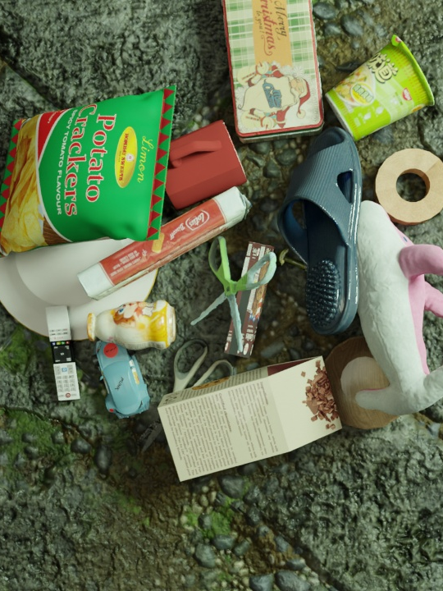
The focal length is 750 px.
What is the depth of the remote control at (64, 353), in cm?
97.2
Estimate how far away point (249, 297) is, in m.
0.936
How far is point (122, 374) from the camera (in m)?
0.956
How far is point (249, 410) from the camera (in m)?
0.896
